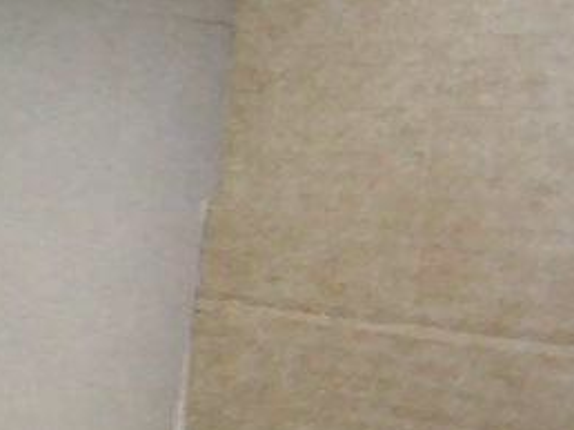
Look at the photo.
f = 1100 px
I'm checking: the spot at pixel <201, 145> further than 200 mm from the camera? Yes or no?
yes
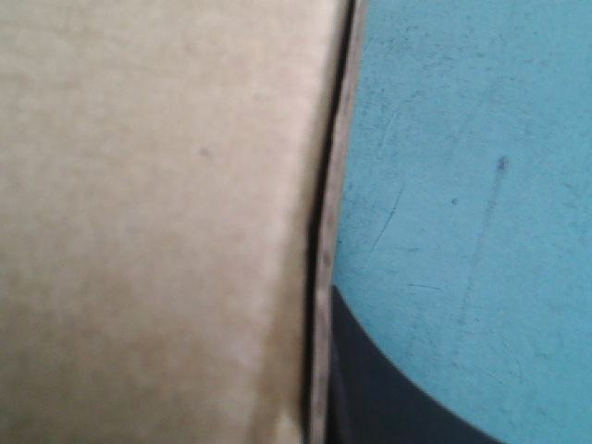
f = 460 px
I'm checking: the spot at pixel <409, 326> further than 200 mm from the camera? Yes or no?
yes
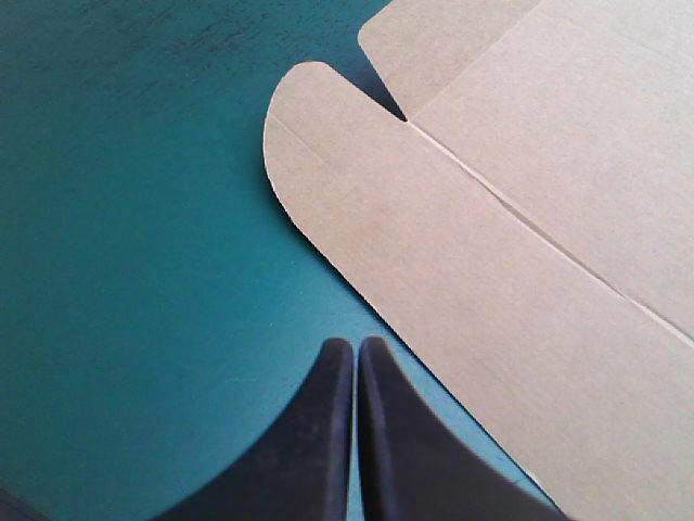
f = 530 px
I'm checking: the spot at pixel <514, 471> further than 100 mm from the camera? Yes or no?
yes
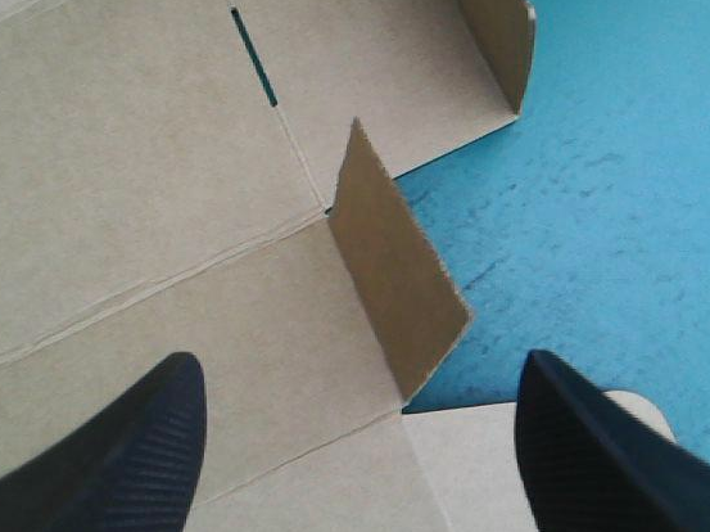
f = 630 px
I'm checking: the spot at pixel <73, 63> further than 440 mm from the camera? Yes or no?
no
